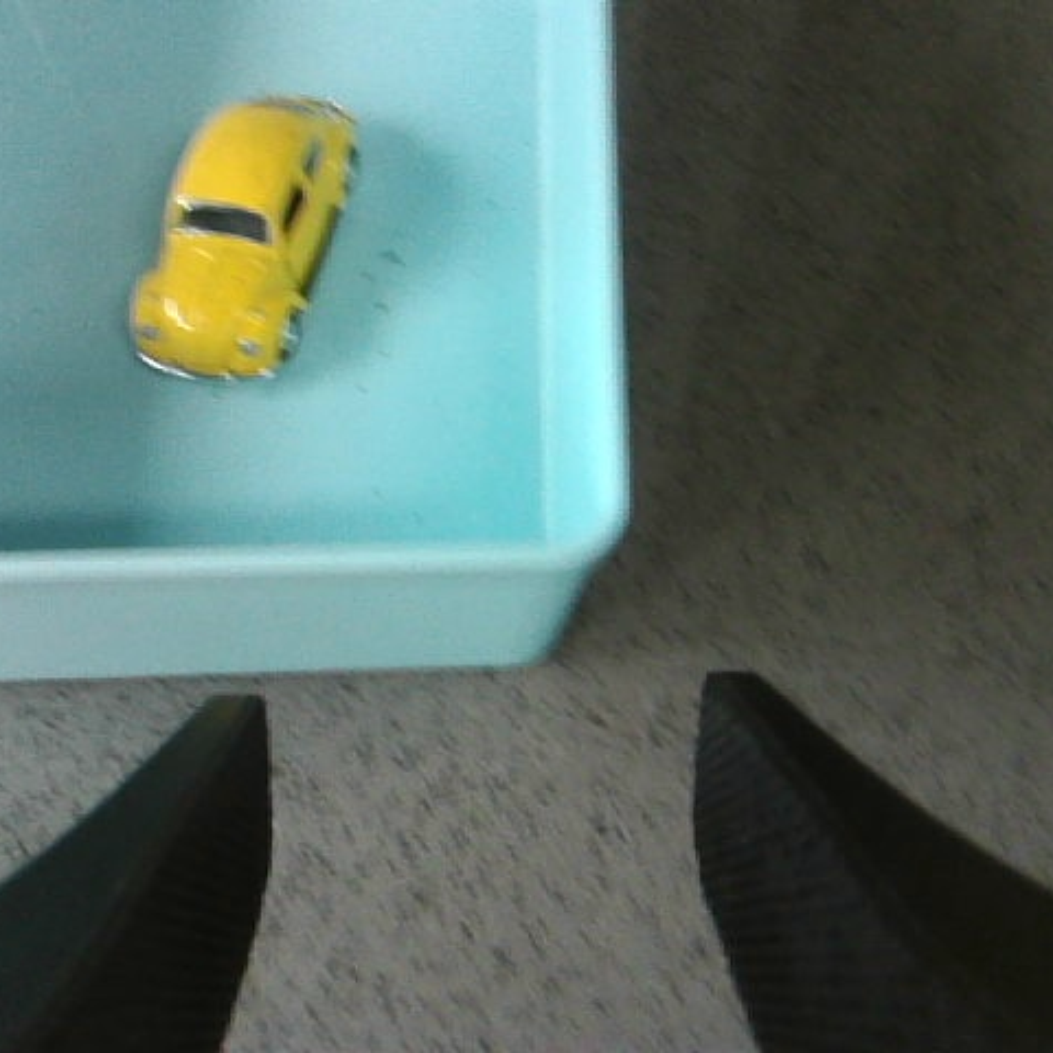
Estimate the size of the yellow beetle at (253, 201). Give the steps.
Physical size ≈ 9.4 cm
Edge pixels: (194, 377), (289, 99)
Size in pixels = √((289 - 194)² + (377 - 99)²) = 294 px
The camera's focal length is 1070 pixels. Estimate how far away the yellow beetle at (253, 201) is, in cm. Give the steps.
Depth = focal length · physical size / size in pixels = 1070 · 9.4 / 294 = 34.2 cm
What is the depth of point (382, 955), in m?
0.265
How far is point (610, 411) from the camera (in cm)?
21.4
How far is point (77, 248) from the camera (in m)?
0.361
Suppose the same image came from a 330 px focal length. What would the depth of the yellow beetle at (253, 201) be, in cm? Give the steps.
Depth = focal length · physical size / size in pixels = 330 · 9.4 / 294 = 10.6 cm
